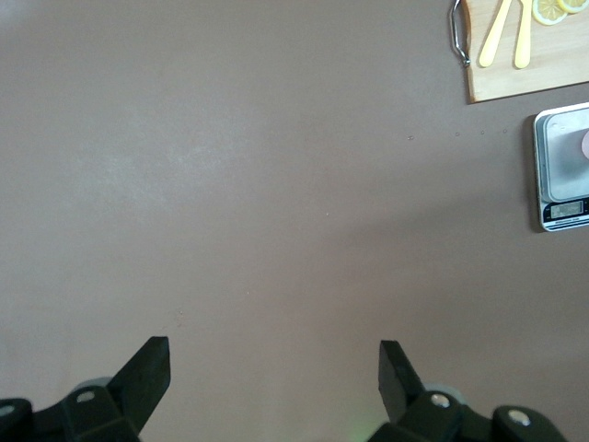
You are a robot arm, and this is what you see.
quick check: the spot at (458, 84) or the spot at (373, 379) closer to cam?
spot at (458, 84)
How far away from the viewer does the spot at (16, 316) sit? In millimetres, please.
642
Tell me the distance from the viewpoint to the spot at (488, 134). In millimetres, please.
600
